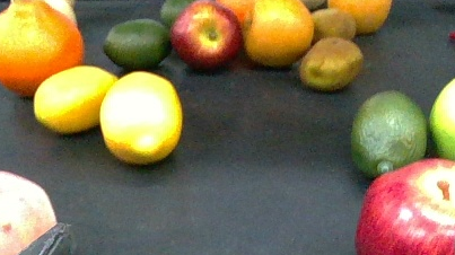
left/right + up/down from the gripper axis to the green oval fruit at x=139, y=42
10.9 centimetres to the left, 9.0 centimetres down
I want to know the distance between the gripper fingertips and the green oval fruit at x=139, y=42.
44.8 centimetres
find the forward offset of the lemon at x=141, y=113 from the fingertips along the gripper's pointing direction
25.2 centimetres
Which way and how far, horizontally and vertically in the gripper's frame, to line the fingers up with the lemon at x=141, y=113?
7.7 centimetres to the left, 9.4 centimetres down
